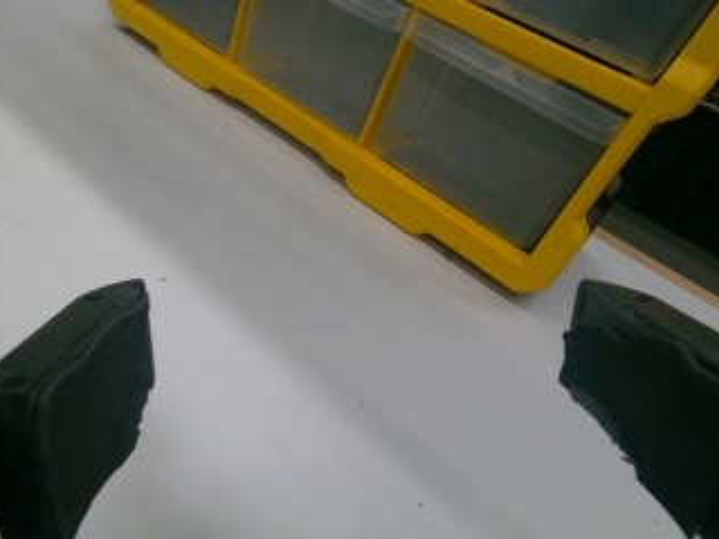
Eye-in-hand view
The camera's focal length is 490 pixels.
How far is the spot at (108, 409) from me, looking through this camera in inches?
Answer: 2.9
How far would I have to move to get from the spot at (425, 367) to the spot at (183, 275) in a straight line in inches?
Answer: 4.3
Estimate the distance between the camera and the spot at (183, 275). [inches]
Answer: 7.8
